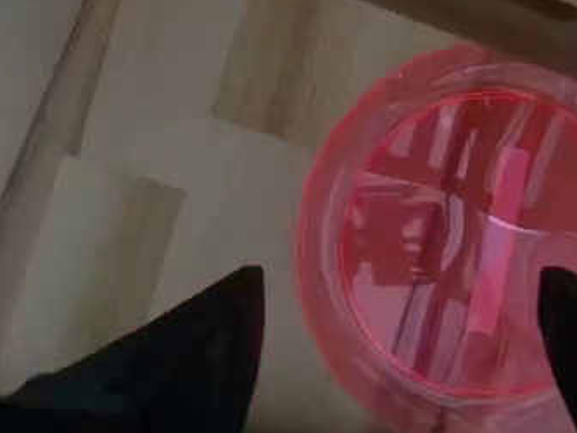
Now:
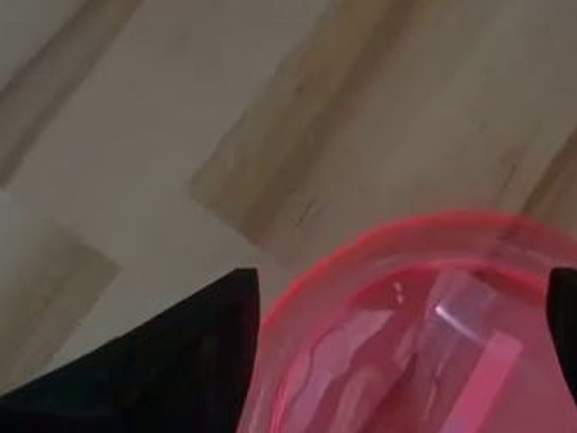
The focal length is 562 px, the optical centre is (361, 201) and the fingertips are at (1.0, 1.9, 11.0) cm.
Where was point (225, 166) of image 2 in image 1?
[236, 88]
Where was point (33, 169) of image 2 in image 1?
[94, 136]
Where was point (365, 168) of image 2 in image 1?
[345, 48]
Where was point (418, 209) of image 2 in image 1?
[402, 65]
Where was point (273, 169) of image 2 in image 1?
[273, 75]
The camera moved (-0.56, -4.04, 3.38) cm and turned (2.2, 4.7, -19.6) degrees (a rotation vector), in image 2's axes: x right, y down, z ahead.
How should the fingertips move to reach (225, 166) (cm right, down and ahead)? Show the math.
Match in image 1: (236, 88)
Lens distortion: small
Without the rotation = (236, 88) rotated by (-2.2, -4.7, 19.6) degrees = (231, 65)
Disparity in y = 65 - 166 = -101 px
Pixels from centre = 65 - 201 = -136 px
Depth = (focal length × move down - pixels from centre × move ahead) / disparity = (562 × (-4.04) - (-136) × 3.38) / (-101) = (-2270.48 - (-459.68)) / (-101) = -1810.8 / (-101) = 17.9 cm
Right of the camera = (x - centre x) × depth / focal length = (225 - 361) × 17.9 / 562 = -4.3 cm
Down from the camera = (y - centre y) × depth / focal length = (166 - 201) × 17.9 / 562 = -1.1 cm
From the fingertips = (right, down, depth) - fingertips = (-4.3, -1.1, 17.9) - (1.0, 1.9, 11.0) = (-5.3, -3.0, 6.9) cm
Between the fingers? no
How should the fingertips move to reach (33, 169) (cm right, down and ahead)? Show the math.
Match in image 1: (94, 136)
Lens distortion: small
Without the rotation = (94, 136) rotated by (-2.2, -4.7, 19.6) degrees = (74, 59)
Disparity in y = 59 - 169 = -110 px
Pixels from centre = 59 - 201 = -142 px
Depth = (focal length × move down - pixels from centre × move ahead) / disparity = (562 × (-4.04) - (-142) × 3.38) / (-110) = (-2270.48 - (-479.96)) / (-110) = -1790.52 / (-110) = 16.3 cm
Right of the camera = (x - centre x) × depth / focal length = (33 - 361) × 16.3 / 562 = -9.5 cm
Down from the camera = (y - centre y) × depth / focal length = (169 - 201) × 16.3 / 562 = -0.9 cm
From the fingertips = (right, down, depth) - fingertips = (-9.5, -0.9, 16.3) - (1.0, 1.9, 11.0) = (-10.5, -2.8, 5.3) cm
Between the fingers? no
